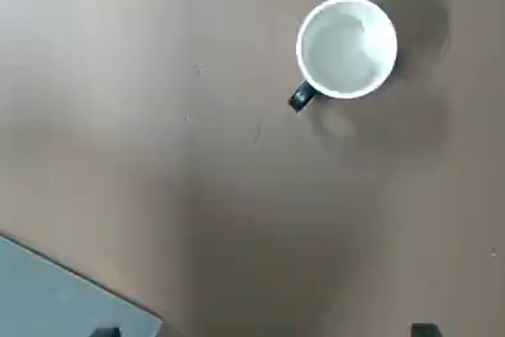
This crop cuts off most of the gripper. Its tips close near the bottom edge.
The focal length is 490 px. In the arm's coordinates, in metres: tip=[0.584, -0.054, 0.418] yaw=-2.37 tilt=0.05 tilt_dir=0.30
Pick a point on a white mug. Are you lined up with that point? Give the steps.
White mug: pixel (348, 38)
Where the gripper would land: (307, 172)
Offset right in the picture ≈ 0.046 m
Offset up in the picture ≈ 0.149 m
Picture right, in the arm's axes = (cos(yaw), sin(yaw)) = (cos(-2.37), sin(-2.37)) = (-0.717, -0.697)
Picture up, in the arm's axes = (-sin(yaw), cos(yaw)) = (0.697, -0.717)
Move = offset right × picture right + offset up × picture up = 0.046 × (-0.717, -0.697) + 0.149 × (0.697, -0.717) = (0.071, -0.139) m
Target = tip + move = (0.584, -0.054) + (0.071, -0.139) = (0.655, -0.193) m
Distance to move = √(0.071² + (-0.139)²) = 0.156 m
Lined up (within 0.02 m)? 0.156 ≥ 0.02, so no
